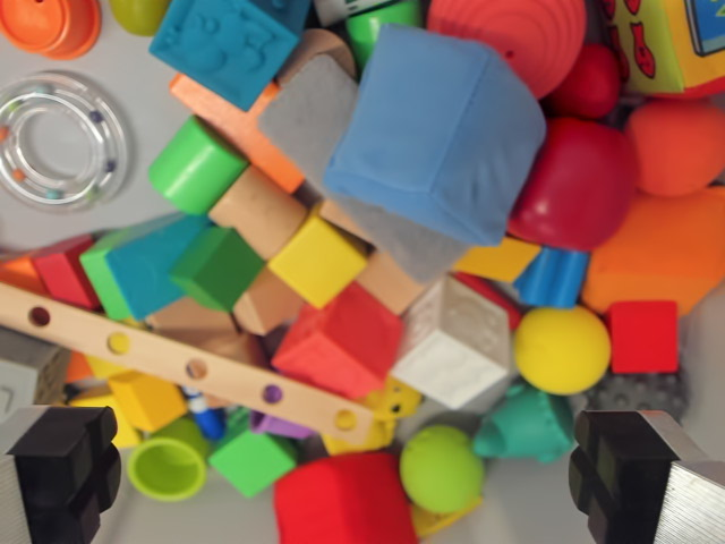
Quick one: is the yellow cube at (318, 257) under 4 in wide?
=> yep
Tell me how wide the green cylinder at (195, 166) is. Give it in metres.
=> 0.040
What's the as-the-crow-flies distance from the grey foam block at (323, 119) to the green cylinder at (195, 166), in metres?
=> 0.086
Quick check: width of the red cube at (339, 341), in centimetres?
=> 7.0
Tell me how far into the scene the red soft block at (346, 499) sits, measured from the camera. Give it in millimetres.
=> 387
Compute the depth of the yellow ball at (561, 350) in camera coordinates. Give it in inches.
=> 14.6
